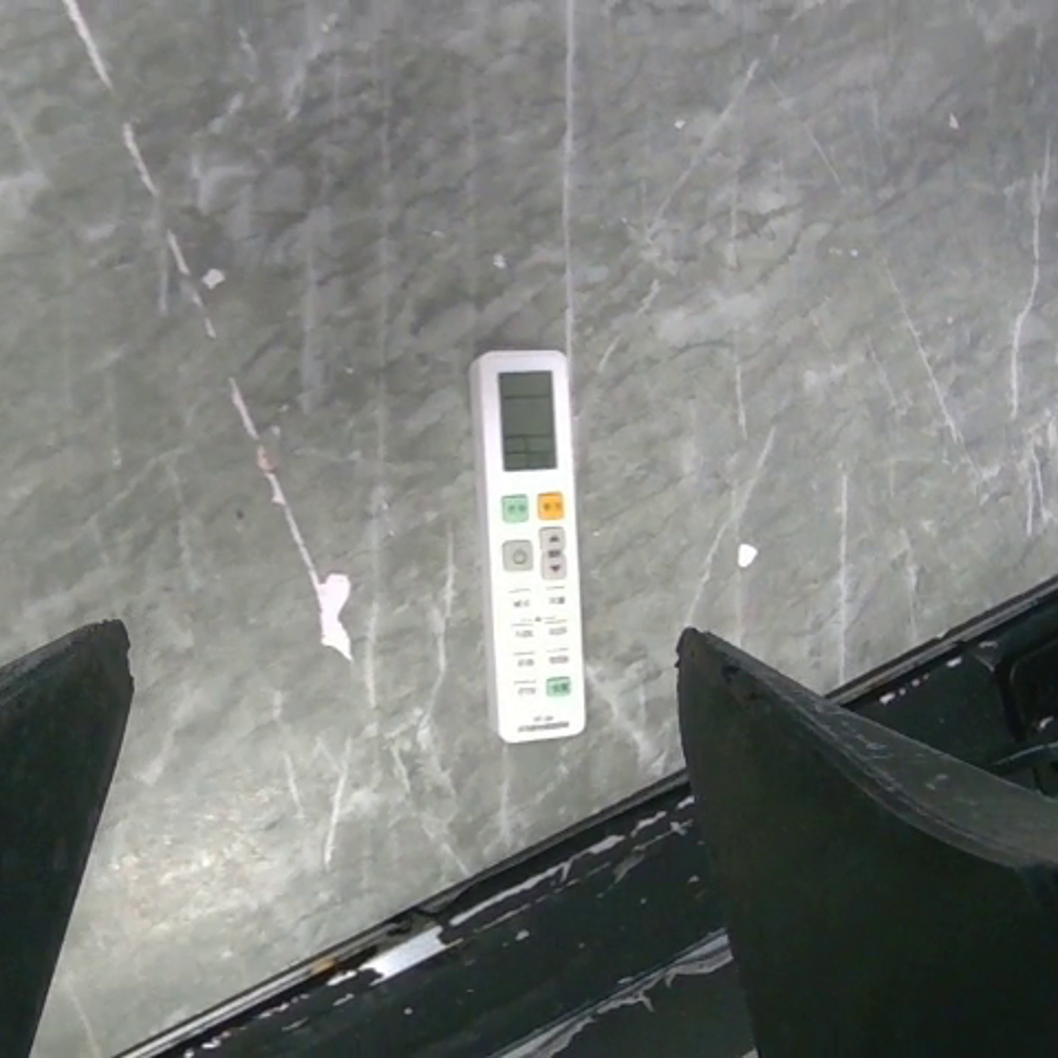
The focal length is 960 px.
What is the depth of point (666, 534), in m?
0.40
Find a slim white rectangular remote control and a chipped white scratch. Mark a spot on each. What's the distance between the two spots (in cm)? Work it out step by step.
Slim white rectangular remote control: at (521, 380), depth ≈ 36.1 cm
Chipped white scratch: at (327, 585), depth ≈ 36.6 cm
Difference in the image plane ≈ 10.7 cm
Depth difference = 36.6 - 36.1 = 0.5 cm
Total distance = √(difference in the image plane² + depth difference²) = √(10.7² + 0.5²) = 10.7 cm
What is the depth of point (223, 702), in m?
0.36
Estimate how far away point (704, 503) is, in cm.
40.0
